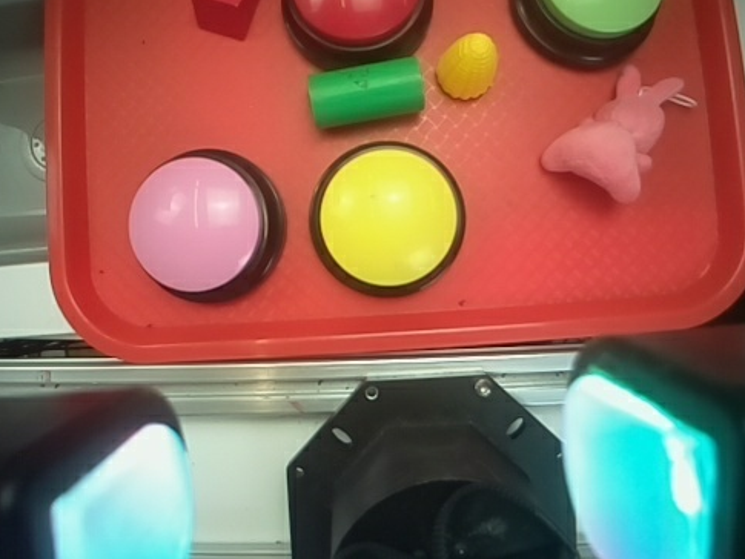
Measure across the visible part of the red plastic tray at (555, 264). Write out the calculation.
Real size ≈ 40.5 cm
Edge pixels: (48, 115), (743, 95)
Size in the image = √((743 - 48)² + (115 - 95)²) = 695 px
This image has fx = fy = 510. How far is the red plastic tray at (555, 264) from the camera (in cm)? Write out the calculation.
Depth = focal length × real size / size in the image = 510 × 40.5 / 695 = 29.7 cm
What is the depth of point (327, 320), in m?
0.292
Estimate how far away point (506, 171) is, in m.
0.296
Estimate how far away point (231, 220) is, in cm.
26.2
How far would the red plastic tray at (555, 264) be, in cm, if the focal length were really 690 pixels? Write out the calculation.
Depth = focal length × real size / size in the image = 690 × 40.5 / 695 = 40.2 cm
